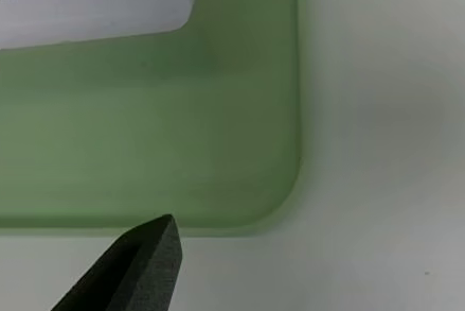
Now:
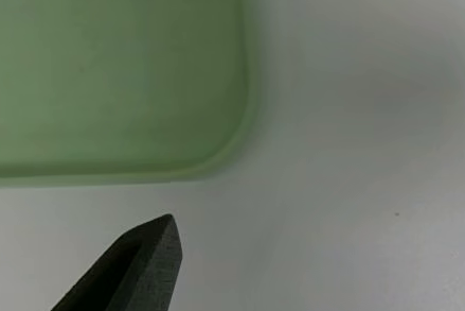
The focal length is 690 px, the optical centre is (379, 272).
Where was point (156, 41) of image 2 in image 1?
[219, 114]
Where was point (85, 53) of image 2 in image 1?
[156, 122]
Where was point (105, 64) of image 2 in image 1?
[173, 132]
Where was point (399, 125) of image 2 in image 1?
[430, 194]
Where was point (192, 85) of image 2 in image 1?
[248, 153]
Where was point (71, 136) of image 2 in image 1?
[138, 193]
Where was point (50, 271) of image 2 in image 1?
out of view
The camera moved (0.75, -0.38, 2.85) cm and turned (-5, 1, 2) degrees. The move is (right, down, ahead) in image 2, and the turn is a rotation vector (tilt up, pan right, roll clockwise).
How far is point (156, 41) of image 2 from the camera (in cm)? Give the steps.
In image 1: (219, 114)
Lens distortion: small
With the camera's turn undone = (219, 114) rotated by (5, -1, -2) degrees = (196, 54)
Disparity in x = 196 - 156 = 40 px
Pixels from centre = 196 - 379 = -183 px
Depth = (focal length * move right - pixels from centre * move ahead) / disparity = (690 * 0.75 - (-183) * 2.85) / 40 = (517.5 - (-521.55)) / 40 = 1039.05 / 40 = 26.0 cm
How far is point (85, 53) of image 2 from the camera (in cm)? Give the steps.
In image 1: (156, 122)
Lens distortion: small
With the camera's turn undone = (156, 122) rotated by (5, -1, -2) degrees = (131, 65)
Disparity in x = 131 - 85 = 46 px
Pixels from centre = 131 - 379 = -248 px
Depth = (focal length * move right - pixels from centre * move ahead) / disparity = (690 * 0.75 - (-248) * 2.85) / 46 = (517.5 - (-706.8)) / 46 = 1224.3 / 46 = 26.6 cm
